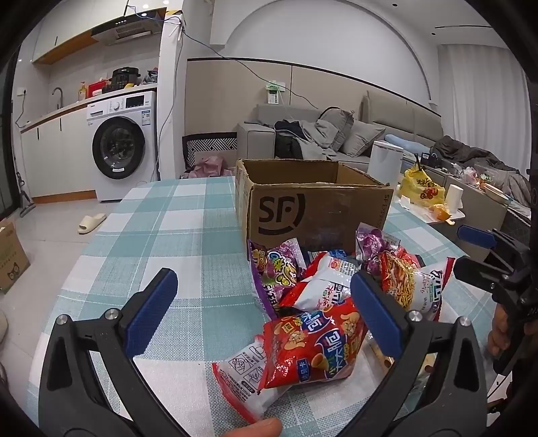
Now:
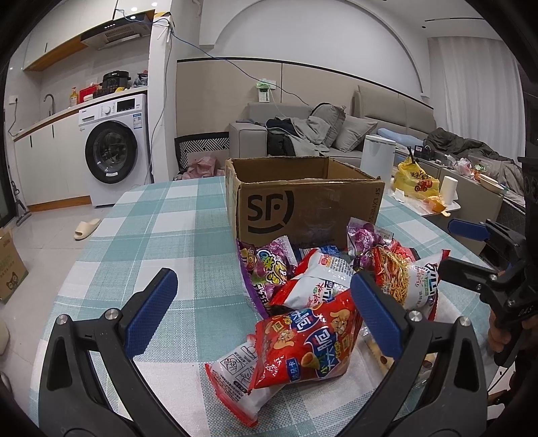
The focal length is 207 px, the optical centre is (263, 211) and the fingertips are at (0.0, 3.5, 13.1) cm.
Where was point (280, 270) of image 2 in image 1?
[290, 272]
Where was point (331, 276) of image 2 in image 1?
[340, 279]
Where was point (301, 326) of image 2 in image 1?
[312, 328]
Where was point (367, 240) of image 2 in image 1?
[375, 245]
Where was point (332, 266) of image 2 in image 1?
[341, 270]
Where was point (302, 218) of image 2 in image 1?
[312, 222]
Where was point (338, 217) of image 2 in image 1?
[347, 222]
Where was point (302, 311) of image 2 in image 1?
[313, 313]
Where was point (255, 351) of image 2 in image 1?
[264, 351]
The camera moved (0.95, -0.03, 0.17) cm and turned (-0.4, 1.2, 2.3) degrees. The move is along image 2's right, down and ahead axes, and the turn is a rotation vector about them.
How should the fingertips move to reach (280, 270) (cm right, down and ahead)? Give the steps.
In image 1: (290, 272)
Lens distortion: small
With the camera's turn undone = (290, 272) rotated by (0.4, -1.2, -2.3) degrees = (288, 269)
Parallax in x = 288 - 280 = 8 px, too small to triangulate
Depth by eye ≈ 22.9 cm
Right of the camera ≈ 2.0 cm
Down from the camera ≈ 6.7 cm
Offset = (right, down, depth) - fingertips = (2.0, 6.7, 22.9) - (0.0, 3.5, 13.1) = (2.0, 3.2, 9.8) cm
If I closed now, would that point be between the fingertips? no
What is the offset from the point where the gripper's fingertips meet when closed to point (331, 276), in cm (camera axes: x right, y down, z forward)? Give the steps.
In image 1: (340, 279)
Lens distortion: small
With the camera's turn undone = (340, 279) rotated by (0.4, -1.2, -2.3) degrees = (338, 274)
Parallax in x = 338 - 331 = 7 px, too small to triangulate
Depth by eye ≈ 19.6 cm
Right of the camera ≈ 6.9 cm
Down from the camera ≈ 6.6 cm
Offset = (right, down, depth) - fingertips = (6.9, 6.6, 19.6) - (0.0, 3.5, 13.1) = (6.9, 3.1, 6.5) cm
If I closed now, would that point be between the fingertips? no
